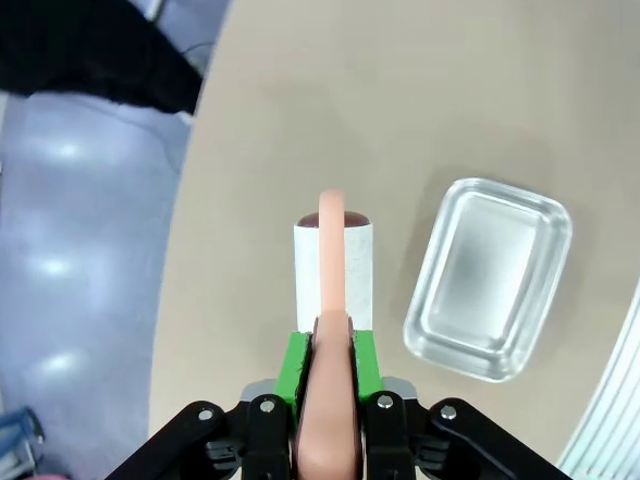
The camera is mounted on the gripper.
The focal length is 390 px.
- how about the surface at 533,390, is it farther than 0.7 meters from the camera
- No.
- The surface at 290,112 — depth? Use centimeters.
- It's roughly 46.5 centimeters from the lens.
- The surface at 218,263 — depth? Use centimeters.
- It's about 51.2 centimeters away.
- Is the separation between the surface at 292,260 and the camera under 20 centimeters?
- No.
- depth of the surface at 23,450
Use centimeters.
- 238.7 centimeters from the camera.
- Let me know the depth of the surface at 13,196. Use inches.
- Approximately 82.2 inches.
